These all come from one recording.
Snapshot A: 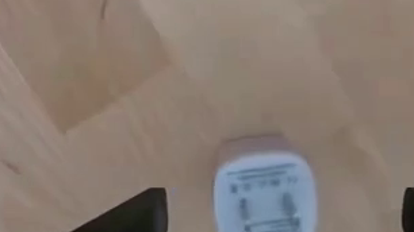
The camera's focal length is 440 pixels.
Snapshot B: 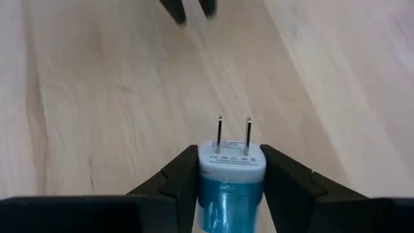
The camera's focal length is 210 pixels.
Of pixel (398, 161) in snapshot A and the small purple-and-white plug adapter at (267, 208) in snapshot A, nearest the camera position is the small purple-and-white plug adapter at (267, 208) in snapshot A.
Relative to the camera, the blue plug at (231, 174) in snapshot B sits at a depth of 8.3 centimeters.
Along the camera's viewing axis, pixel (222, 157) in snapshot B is 9.0 centimeters out.
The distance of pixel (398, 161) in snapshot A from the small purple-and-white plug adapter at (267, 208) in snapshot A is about 6.3 centimeters.
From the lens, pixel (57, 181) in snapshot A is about 16.0 centimeters away.
